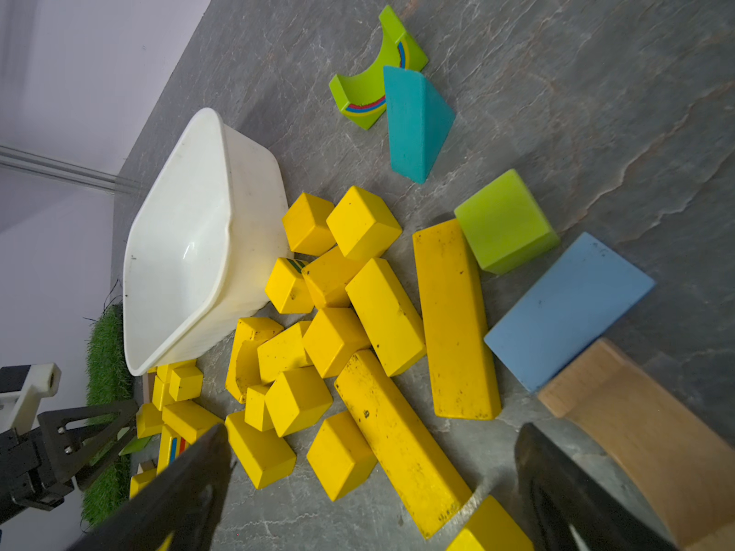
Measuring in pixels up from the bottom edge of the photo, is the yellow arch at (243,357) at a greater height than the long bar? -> yes
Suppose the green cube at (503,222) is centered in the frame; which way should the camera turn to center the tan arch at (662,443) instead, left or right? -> right
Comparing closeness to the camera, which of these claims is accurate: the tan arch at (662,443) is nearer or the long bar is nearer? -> the tan arch is nearer
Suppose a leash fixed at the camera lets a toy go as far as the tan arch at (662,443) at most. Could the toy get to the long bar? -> no
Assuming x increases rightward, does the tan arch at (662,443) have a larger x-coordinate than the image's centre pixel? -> yes
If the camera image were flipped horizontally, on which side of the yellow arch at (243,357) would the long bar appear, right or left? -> left
